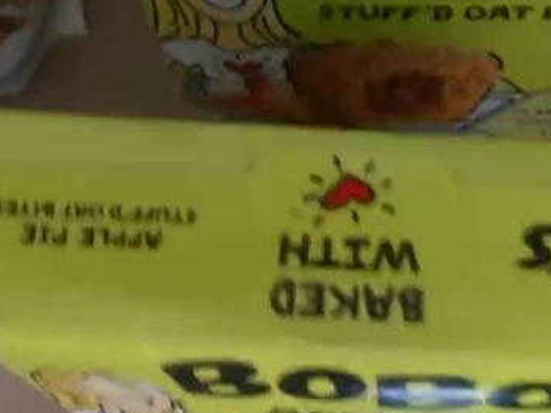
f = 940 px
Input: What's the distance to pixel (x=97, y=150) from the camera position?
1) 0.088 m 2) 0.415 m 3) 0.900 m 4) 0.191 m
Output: 4)
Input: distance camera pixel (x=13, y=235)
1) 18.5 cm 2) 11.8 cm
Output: 1)
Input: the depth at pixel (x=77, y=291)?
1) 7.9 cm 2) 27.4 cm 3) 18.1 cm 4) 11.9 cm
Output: 3)
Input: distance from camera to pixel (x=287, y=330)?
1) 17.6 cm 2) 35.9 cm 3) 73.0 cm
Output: 1)
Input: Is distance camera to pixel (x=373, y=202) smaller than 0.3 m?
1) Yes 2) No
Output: 1)
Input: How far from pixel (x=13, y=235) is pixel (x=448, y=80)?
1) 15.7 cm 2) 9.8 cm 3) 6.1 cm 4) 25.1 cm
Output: 1)
